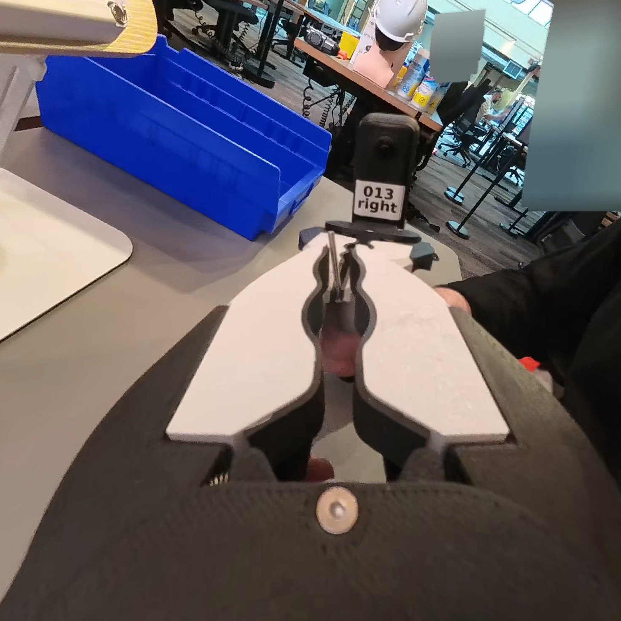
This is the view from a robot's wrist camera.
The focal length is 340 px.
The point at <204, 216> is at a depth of 0.39 metres.
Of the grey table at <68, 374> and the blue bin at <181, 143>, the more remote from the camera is the blue bin.
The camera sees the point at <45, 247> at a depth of 0.28 metres.
